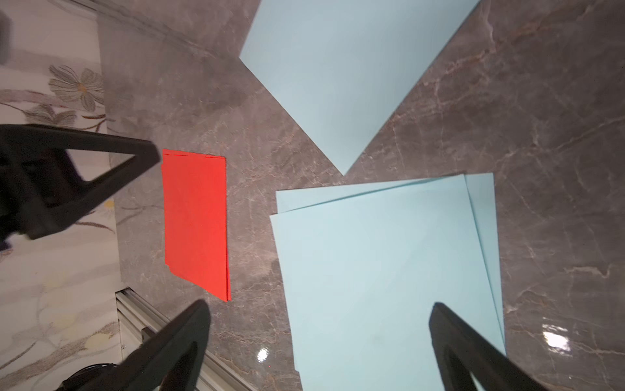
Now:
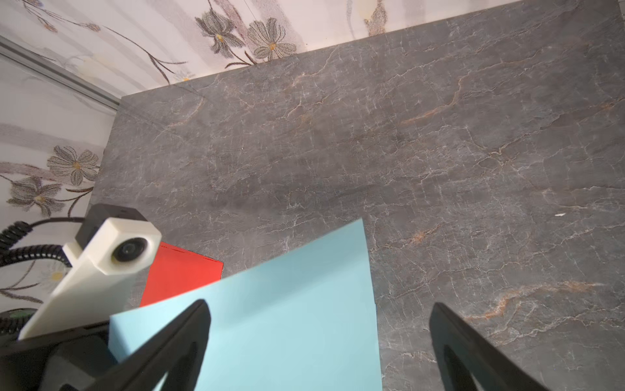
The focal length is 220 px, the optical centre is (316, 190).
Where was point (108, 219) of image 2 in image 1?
moved
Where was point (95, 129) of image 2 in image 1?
[85, 41]
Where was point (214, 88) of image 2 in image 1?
out of view
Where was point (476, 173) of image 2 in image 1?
out of view
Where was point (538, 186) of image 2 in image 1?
out of view
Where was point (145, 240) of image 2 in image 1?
moved
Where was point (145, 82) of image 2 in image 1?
out of view
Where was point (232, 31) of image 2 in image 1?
out of view
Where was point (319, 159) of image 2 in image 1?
out of view
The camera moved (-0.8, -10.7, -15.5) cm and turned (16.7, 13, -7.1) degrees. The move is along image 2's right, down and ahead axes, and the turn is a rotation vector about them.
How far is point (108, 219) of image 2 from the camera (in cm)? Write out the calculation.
In image 1: it moved, so can't triangulate
Estimated depth ≈ 15.4 cm
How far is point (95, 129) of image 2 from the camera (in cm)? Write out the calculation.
In image 1: (85, 41)
Lens distortion: small, but non-square pixels can throw off triangulation
Estimated depth ≈ 67.0 cm
